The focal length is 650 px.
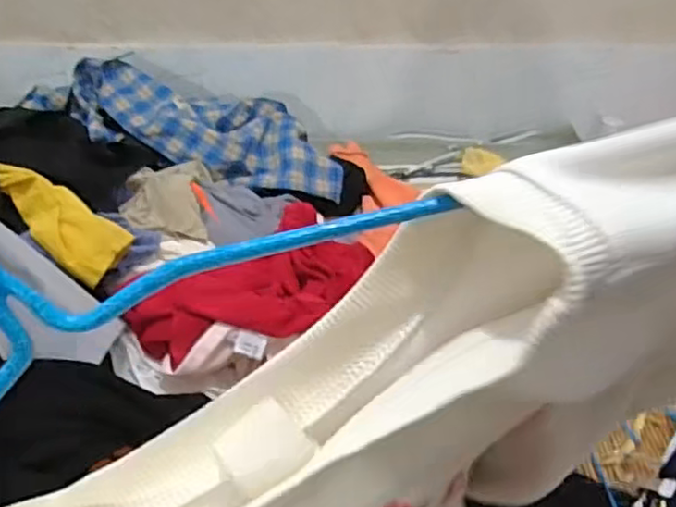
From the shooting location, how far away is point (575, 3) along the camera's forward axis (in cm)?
148.2

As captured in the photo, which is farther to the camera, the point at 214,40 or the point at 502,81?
the point at 502,81

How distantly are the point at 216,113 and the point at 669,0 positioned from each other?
101.6cm

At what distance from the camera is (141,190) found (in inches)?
35.41

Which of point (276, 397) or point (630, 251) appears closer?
point (630, 251)

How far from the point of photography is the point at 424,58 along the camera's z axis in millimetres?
1543

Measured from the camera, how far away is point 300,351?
0.24 meters

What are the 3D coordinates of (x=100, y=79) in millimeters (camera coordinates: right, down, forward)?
(-466, -342, 1257)

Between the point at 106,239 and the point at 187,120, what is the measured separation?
560mm

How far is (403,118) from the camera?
5.268 ft

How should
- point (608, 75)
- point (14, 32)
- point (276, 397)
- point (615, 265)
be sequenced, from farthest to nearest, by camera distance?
point (608, 75)
point (14, 32)
point (276, 397)
point (615, 265)

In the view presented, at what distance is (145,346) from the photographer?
705 millimetres

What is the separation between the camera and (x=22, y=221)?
71.0cm

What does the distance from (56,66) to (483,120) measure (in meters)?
1.01

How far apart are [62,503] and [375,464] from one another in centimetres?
11.8

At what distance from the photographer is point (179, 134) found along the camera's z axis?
118.1cm

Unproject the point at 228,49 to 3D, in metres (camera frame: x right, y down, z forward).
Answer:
(-0.240, -0.447, 1.424)

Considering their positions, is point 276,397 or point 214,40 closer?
point 276,397

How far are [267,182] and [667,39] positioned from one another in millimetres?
994

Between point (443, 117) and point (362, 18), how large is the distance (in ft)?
1.05

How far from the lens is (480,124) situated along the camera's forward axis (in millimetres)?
1646

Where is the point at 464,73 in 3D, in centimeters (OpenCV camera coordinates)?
(30.1, -42.9, 158.3)

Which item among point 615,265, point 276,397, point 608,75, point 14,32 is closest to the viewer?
point 615,265
